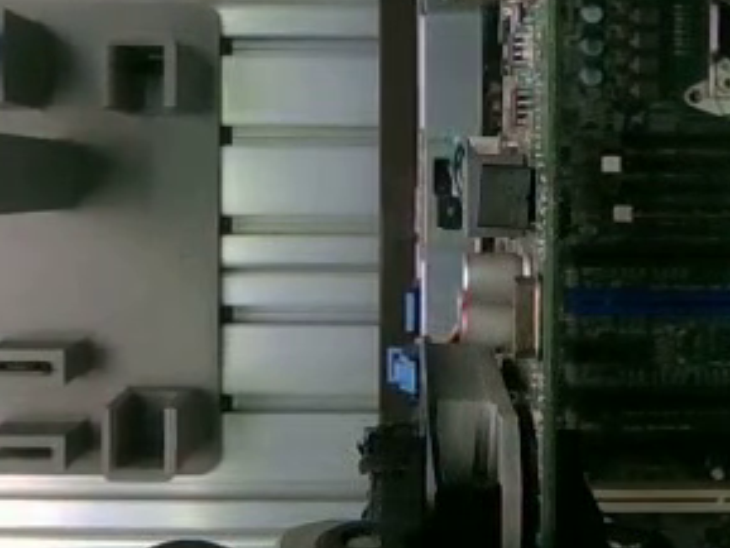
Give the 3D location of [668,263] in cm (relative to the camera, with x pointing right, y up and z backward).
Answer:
(12.9, 0.5, -41.9)

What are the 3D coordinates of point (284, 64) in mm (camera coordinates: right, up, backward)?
(-36, 93, -438)

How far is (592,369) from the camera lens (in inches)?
16.82

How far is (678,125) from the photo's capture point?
0.413 m

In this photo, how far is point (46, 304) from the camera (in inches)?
17.72

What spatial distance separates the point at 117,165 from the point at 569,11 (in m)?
0.208

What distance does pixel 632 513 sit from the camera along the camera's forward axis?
0.428m

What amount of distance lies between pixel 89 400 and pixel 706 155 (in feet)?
0.948

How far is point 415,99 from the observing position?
16.46 inches

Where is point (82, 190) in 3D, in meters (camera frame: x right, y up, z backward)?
(-0.124, 0.037, -0.444)

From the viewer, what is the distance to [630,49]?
0.411 metres

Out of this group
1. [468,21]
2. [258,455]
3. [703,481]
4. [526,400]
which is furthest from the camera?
[258,455]

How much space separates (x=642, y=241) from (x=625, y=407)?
0.072m

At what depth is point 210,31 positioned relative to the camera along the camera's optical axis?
435 mm

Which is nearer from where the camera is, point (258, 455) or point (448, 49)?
point (448, 49)

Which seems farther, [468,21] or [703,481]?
[703,481]

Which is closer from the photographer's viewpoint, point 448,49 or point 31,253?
point 448,49

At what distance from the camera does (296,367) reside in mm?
453

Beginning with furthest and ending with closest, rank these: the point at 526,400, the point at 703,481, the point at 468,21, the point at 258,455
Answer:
the point at 258,455 → the point at 703,481 → the point at 468,21 → the point at 526,400

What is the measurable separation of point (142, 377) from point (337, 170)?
0.126 m

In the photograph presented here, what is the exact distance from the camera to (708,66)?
0.409m

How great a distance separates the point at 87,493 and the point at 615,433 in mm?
237

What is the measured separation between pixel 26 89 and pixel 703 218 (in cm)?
29.2
